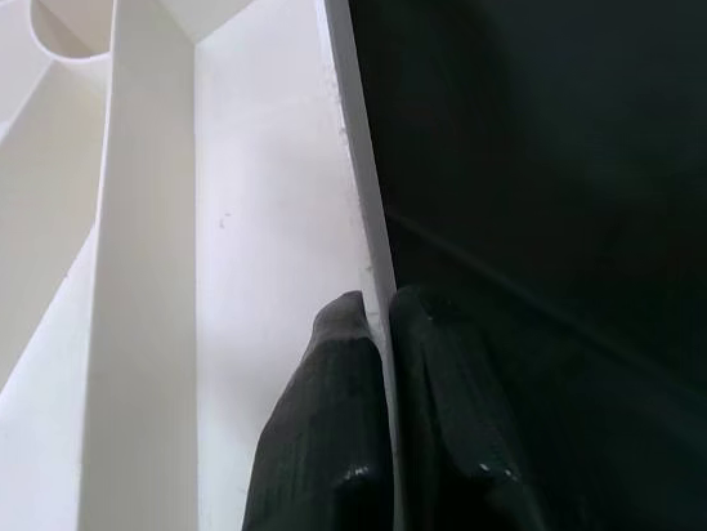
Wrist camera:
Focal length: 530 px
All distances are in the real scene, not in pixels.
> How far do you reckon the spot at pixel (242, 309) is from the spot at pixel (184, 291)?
~0.7 in
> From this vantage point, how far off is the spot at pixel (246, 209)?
~6.2 in
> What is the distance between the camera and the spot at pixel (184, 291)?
~6.0 in
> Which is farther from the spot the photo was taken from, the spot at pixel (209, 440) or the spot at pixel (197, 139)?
the spot at pixel (197, 139)
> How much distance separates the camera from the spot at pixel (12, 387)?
~6.7 in
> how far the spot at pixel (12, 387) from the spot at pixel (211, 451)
~3.3 in
